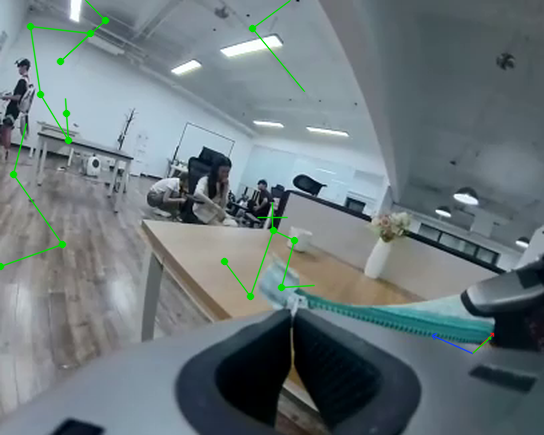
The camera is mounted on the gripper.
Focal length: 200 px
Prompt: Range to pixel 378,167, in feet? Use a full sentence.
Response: The distance between the lens and pixel 378,167 is 16.3 feet.

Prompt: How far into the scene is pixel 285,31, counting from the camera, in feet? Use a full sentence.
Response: Pixel 285,31 appears at a camera distance of 8.9 feet.

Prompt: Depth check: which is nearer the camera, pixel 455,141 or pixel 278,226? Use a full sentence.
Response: Weighing pixel 455,141 against pixel 278,226 for camera distance, the nearer is pixel 278,226.

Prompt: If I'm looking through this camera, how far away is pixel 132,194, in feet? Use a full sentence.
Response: Relative to the camera, pixel 132,194 sits at a depth of 11.0 feet.

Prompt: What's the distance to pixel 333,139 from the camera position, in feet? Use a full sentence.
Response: Pixel 333,139 appears at a camera distance of 18.1 feet.

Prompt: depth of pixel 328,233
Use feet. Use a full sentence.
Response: From the lens, pixel 328,233 is about 3.5 feet away.

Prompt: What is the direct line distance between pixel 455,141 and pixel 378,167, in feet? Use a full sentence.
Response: The straight-line distance between pixel 455,141 and pixel 378,167 is 6.8 feet.

